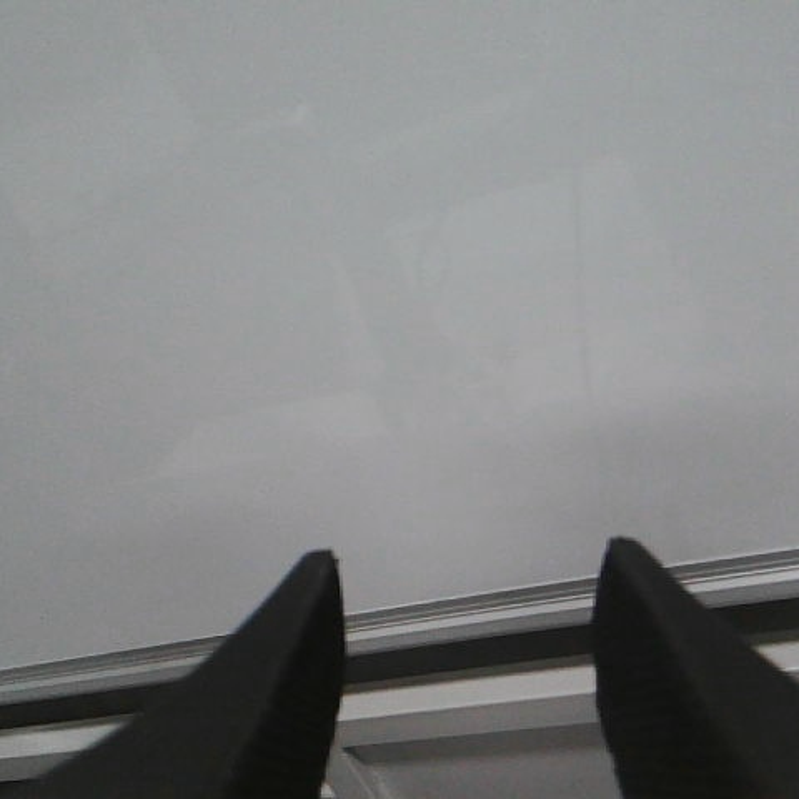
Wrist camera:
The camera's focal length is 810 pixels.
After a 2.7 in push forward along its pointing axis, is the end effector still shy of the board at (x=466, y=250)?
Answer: Yes
